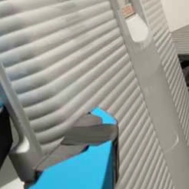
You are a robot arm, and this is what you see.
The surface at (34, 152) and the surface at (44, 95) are 2.3 cm apart.
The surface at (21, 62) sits 13.6 cm from the camera.
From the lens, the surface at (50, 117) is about 14.0 cm away.
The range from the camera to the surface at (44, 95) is 13.9 cm.
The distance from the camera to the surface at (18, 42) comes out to 13.5 cm.
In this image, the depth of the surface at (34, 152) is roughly 14.2 cm.
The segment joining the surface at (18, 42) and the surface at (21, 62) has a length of 0.8 cm.
